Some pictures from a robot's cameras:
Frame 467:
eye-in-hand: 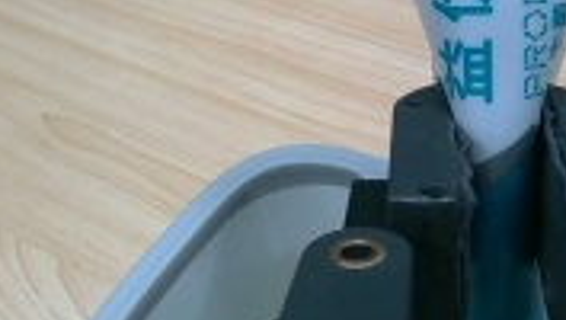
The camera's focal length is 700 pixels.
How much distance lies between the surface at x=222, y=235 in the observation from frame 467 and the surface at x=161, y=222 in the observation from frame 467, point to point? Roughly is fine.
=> Estimated: 14 cm.
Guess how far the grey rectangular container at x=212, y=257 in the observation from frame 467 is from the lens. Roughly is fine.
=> I'd estimate 16 cm.
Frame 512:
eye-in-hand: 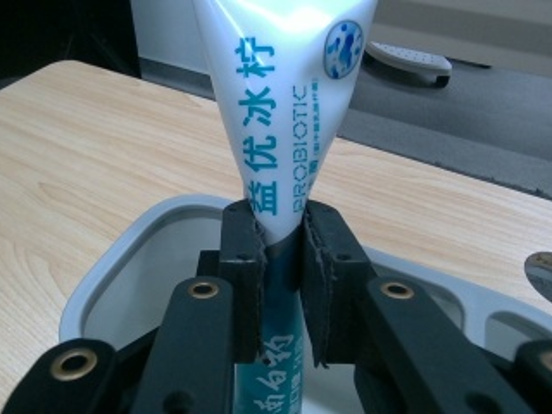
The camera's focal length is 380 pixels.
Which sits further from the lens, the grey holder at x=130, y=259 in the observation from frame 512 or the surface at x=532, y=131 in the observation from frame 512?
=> That's the surface at x=532, y=131 in the observation from frame 512.
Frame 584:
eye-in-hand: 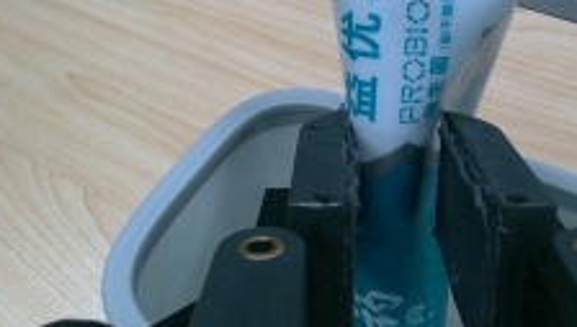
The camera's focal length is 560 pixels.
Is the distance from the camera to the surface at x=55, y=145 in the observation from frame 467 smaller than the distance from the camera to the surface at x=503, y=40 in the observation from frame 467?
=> No.
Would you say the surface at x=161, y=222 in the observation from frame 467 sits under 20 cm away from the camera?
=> No.
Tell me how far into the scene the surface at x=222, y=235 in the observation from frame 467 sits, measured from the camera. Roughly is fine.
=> Depth: 16 cm.
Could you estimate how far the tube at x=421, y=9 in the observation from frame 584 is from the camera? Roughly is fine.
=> 8 cm, roughly.
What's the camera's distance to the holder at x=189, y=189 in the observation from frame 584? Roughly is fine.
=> Its depth is about 14 cm.
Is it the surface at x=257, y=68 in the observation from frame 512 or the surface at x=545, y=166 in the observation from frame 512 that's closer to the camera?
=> The surface at x=257, y=68 in the observation from frame 512 is closer.
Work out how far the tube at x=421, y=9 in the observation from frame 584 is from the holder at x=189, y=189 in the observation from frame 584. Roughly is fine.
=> ~8 cm
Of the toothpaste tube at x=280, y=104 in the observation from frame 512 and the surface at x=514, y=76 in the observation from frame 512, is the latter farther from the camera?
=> Yes.
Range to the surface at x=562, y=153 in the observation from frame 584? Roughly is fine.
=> About 27 cm from the camera.
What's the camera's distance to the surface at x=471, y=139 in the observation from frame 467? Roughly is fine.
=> I'd estimate 9 cm.
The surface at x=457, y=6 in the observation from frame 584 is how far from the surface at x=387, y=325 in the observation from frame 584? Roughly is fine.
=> Around 6 cm.
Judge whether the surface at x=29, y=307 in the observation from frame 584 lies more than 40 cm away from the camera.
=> No.
